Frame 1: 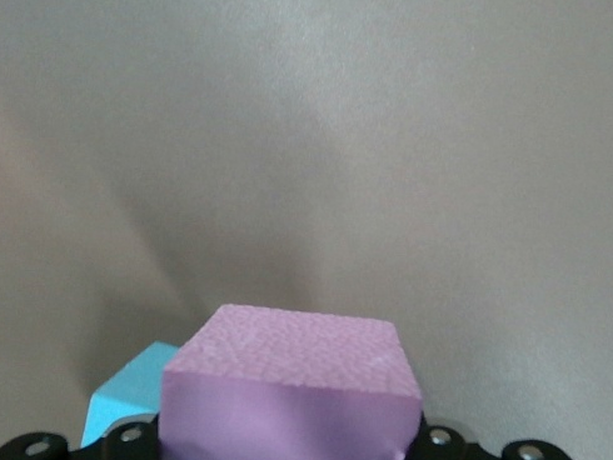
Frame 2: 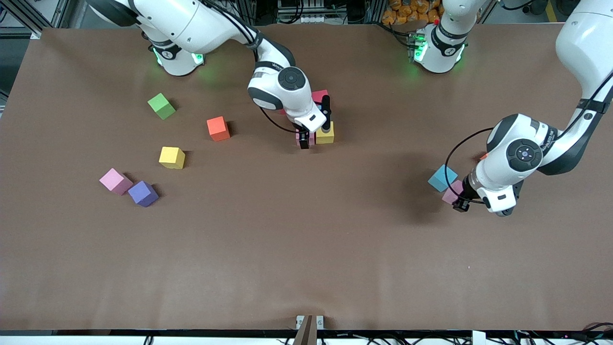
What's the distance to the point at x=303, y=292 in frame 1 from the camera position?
roughly 245 millimetres
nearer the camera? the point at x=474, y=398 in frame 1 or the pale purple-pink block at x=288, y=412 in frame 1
the pale purple-pink block at x=288, y=412 in frame 1
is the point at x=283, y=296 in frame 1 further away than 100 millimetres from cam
yes
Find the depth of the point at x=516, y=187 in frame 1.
roughly 229 millimetres
